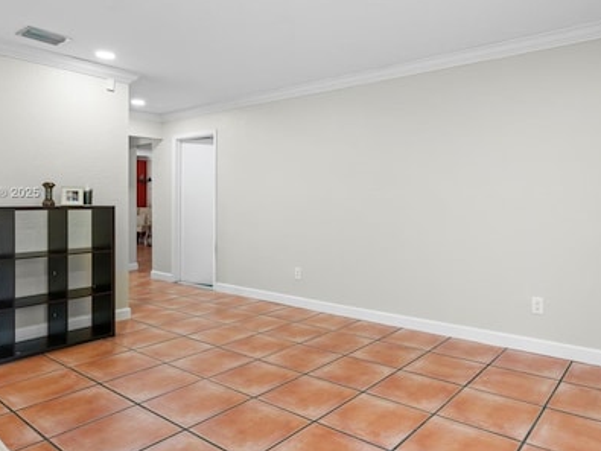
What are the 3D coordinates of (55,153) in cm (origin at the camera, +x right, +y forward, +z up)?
(-230, 439, 70)

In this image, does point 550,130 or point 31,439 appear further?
point 550,130

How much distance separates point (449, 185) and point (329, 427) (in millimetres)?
2426

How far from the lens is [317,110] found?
16.8ft

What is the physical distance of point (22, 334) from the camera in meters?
4.25

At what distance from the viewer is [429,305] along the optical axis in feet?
14.1

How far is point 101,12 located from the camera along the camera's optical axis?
3.28m

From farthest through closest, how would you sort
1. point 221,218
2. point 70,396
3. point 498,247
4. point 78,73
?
1. point 221,218
2. point 78,73
3. point 498,247
4. point 70,396

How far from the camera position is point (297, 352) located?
12.7ft

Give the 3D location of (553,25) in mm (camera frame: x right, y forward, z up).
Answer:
(1929, 3207, 1525)

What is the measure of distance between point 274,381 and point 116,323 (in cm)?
227

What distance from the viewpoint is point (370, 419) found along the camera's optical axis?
268 centimetres

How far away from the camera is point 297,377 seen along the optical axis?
3.34m

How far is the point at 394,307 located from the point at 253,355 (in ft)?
5.11

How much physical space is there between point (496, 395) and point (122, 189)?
3.95 meters

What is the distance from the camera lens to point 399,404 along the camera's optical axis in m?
2.86

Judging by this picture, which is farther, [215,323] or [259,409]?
[215,323]

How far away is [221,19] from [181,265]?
4356mm

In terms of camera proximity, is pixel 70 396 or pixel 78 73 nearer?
pixel 70 396

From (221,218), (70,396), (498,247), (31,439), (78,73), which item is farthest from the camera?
(221,218)

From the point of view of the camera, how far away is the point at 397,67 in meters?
4.34

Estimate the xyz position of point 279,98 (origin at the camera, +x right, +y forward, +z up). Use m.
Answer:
(-0.25, 5.46, 1.57)

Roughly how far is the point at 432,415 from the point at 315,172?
3.07m
